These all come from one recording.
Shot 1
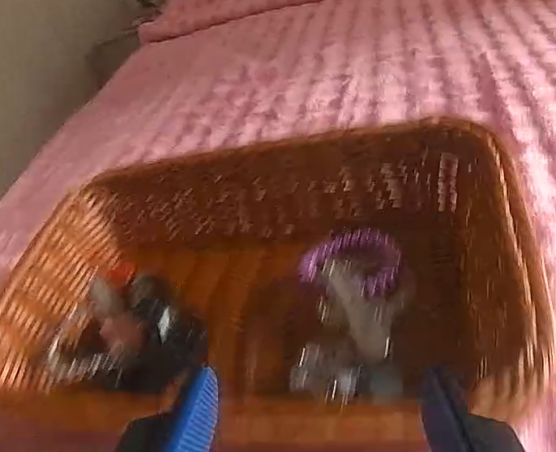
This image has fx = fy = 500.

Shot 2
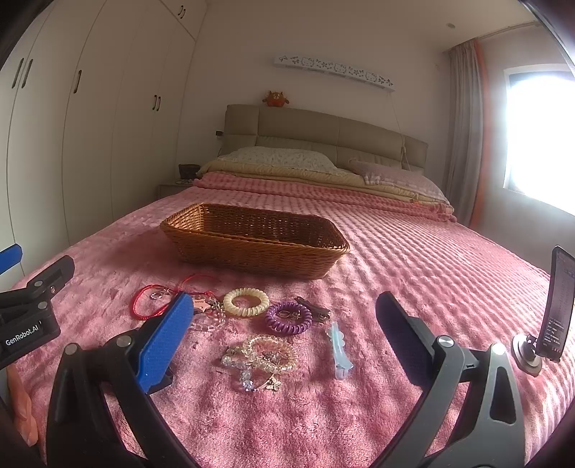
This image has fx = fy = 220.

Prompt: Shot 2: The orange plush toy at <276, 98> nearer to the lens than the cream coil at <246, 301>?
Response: no

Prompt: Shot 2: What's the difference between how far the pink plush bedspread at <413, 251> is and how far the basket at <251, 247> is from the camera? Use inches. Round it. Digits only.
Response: 8

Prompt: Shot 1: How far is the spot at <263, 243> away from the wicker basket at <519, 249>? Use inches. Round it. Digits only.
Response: 7

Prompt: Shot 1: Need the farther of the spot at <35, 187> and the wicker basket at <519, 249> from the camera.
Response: spot at <35, 187>

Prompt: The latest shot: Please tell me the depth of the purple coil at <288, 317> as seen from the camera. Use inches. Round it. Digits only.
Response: 10

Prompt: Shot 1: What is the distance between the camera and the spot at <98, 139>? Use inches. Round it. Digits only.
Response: 22

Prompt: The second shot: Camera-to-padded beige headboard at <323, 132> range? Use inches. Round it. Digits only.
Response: 67

